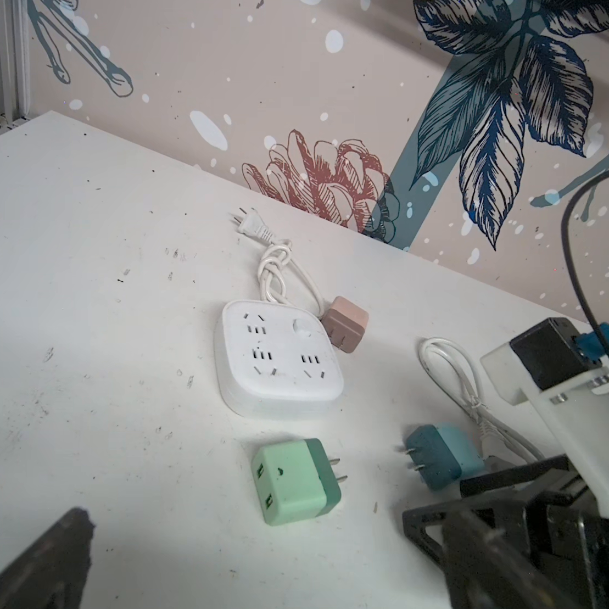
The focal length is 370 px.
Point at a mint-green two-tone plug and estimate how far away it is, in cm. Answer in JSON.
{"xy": [297, 482], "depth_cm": 22.6}
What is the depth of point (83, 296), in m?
0.304
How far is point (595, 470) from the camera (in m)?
0.193
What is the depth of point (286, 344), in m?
0.303
